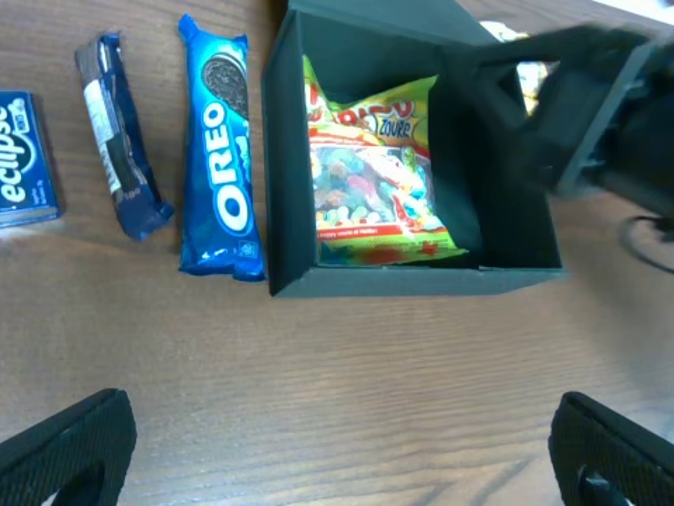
Does the gripper undershoot the candy bag seen at (381, 229) with its fingertips when it advances 20 cm in its pointing direction?
=> yep
To bring the candy bag seen at (381, 229) to the dark blue mint box seen at (16, 197), is the motion to the right or to the left in the image?
=> left
Will the fingertips stop short of the dark blue mint box seen at (16, 197) if the gripper is pushed forward 20 cm?
=> nope
